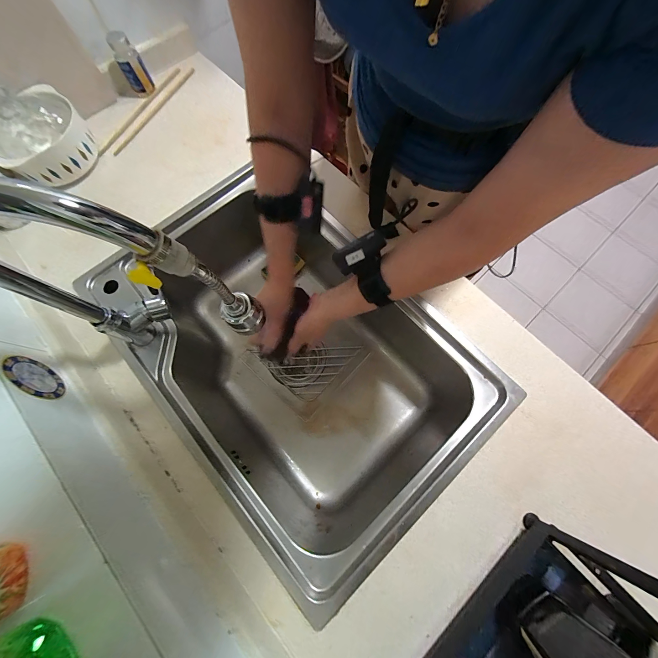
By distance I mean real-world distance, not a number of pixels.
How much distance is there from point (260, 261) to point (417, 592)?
714mm

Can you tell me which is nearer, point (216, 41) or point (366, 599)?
point (366, 599)

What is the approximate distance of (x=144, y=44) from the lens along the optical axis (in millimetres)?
621

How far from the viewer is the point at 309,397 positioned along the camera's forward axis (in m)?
0.660

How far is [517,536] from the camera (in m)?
0.406

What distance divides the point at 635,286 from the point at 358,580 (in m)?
1.717

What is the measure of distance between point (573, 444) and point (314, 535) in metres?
0.438

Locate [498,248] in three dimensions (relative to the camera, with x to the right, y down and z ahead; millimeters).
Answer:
(181, -86, 306)

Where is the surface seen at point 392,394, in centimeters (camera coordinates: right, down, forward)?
(14.4, 14.9, 64.5)

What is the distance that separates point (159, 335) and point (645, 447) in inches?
31.50

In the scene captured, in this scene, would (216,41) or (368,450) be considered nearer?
(368,450)

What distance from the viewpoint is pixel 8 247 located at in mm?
510

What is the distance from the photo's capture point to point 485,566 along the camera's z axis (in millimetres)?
395

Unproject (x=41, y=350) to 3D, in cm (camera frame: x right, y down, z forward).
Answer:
(-43.5, 3.3, 43.2)

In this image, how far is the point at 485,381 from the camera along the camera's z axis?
47.4cm

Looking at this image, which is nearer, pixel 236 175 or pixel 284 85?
pixel 284 85

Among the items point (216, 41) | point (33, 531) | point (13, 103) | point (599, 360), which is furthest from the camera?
point (599, 360)

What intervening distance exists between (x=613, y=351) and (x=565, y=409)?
3.593 ft

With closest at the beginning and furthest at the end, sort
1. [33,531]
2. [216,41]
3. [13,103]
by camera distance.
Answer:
[33,531] < [13,103] < [216,41]

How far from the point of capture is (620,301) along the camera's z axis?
4.174ft

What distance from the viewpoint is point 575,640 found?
27.8cm

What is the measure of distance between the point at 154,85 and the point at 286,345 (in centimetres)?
70.5

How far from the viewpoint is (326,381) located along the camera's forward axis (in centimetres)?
67.0
